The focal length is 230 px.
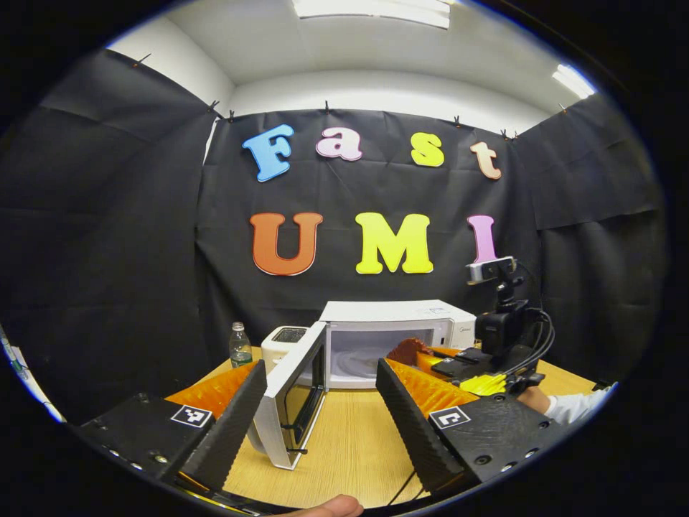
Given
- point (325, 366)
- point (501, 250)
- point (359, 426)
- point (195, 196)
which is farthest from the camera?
point (501, 250)

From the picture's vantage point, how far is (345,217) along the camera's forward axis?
938 mm

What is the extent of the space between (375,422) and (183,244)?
0.920 metres

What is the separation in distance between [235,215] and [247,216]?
5.5 cm

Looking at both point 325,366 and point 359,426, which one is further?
point 325,366

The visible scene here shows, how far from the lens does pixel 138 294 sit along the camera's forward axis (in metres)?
0.539

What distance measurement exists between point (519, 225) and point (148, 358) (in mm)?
1766

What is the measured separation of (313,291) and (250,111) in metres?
1.143

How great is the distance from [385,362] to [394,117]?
1.275 m

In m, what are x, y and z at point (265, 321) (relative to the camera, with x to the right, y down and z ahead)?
(-0.315, 0.286, 0.847)

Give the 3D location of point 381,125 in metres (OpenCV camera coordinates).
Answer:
(0.200, -0.765, 0.974)

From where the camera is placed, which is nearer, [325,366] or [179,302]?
[325,366]

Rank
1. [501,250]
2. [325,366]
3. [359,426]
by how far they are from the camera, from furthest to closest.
1. [501,250]
2. [325,366]
3. [359,426]

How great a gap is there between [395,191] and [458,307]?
64.2cm

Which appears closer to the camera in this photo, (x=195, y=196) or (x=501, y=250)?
(x=195, y=196)

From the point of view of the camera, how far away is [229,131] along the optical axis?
89.6 cm

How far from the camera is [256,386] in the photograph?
0.374 feet

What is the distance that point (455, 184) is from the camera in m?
0.966

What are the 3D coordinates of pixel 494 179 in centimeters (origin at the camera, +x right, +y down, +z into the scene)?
(80.5, -47.8, 96.7)

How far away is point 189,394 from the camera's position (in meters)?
0.075

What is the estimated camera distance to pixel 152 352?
0.547 metres

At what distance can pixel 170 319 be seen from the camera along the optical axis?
2.151 ft

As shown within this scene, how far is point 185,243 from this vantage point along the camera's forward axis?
29.55 inches
